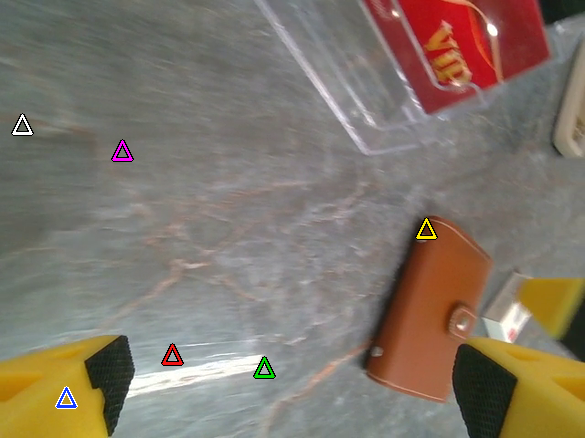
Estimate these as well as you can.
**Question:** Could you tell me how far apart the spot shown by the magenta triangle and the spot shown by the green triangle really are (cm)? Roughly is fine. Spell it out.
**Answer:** twelve centimetres

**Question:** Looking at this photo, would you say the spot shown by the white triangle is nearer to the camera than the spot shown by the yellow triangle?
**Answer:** yep

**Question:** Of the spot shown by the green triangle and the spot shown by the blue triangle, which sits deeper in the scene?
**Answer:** the spot shown by the green triangle

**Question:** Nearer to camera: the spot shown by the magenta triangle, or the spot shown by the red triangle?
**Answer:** the spot shown by the magenta triangle

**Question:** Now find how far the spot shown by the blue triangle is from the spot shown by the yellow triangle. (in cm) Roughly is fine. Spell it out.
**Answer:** twenty centimetres

